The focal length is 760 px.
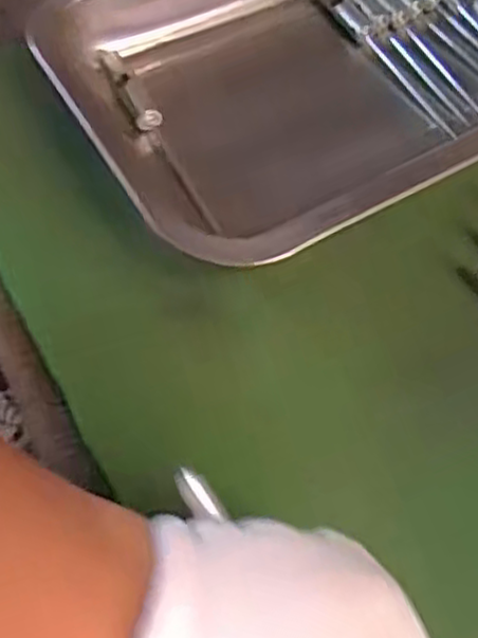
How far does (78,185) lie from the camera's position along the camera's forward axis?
0.354 m

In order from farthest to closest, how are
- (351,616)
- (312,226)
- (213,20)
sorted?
(213,20) > (312,226) > (351,616)

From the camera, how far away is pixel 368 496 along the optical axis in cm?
28.5

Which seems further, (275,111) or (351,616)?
(275,111)

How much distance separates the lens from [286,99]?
0.358 metres

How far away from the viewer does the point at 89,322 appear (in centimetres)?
31.5

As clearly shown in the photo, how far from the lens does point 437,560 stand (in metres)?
0.276

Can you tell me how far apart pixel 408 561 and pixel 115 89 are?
253 mm

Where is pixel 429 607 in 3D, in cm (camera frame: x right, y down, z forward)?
(6.7, 10.0, 26.9)

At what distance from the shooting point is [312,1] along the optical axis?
0.416 metres

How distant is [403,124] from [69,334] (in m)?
0.198

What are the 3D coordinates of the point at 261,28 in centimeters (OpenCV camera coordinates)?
(1.2, -16.2, 41.0)

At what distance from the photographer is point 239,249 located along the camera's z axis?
0.294 metres

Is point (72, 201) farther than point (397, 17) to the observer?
No

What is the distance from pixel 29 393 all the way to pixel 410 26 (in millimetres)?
284

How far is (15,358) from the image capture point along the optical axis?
1.024 ft

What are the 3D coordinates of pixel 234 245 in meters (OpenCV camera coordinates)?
(-0.002, -0.029, 0.294)

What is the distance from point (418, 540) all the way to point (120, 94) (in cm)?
24.6

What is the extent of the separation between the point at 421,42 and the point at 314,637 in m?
0.339

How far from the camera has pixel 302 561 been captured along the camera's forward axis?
0.605 ft

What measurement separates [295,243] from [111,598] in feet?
0.522

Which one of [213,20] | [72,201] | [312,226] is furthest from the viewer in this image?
[213,20]
